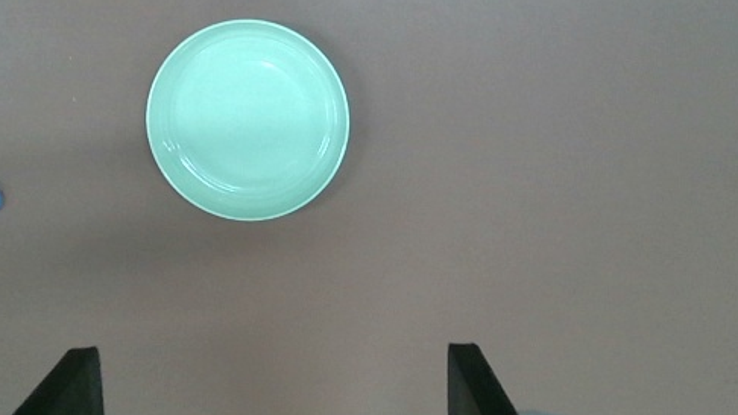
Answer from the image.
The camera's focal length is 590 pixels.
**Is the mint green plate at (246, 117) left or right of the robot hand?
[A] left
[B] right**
[A]

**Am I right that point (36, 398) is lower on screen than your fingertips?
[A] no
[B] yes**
[B]

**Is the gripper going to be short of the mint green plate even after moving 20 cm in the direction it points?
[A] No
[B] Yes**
[B]

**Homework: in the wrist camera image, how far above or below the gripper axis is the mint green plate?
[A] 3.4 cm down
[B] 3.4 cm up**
[B]

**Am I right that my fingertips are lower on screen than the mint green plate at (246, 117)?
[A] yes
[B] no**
[A]

